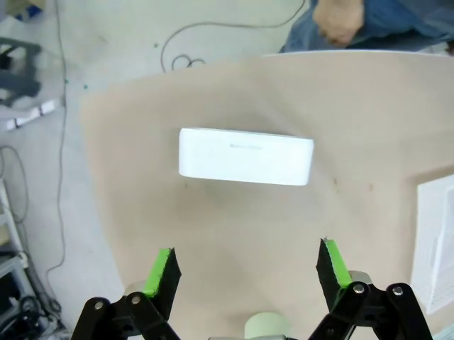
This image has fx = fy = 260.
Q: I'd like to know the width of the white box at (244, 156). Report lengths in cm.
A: ~4.8 centimetres
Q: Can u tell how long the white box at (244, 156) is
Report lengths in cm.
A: ~13.3 centimetres
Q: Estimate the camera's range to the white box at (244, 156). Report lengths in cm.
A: ~24.5 centimetres
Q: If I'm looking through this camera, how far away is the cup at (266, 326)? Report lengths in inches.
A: ~12.6 inches
